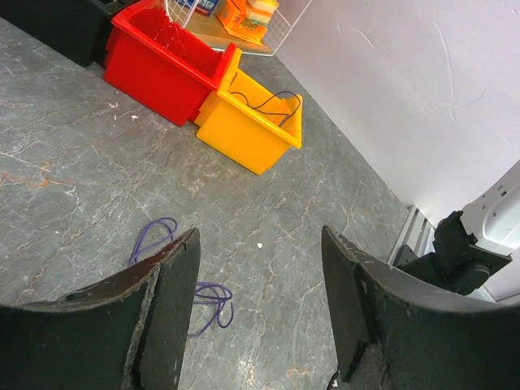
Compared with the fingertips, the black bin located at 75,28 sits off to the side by 19.0 cm left.
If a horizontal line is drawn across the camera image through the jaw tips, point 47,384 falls below it.
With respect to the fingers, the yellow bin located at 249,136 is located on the left.
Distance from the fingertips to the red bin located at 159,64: 27.3 cm.
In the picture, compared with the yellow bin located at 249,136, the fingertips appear lower.
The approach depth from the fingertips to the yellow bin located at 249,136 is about 22.7 cm.
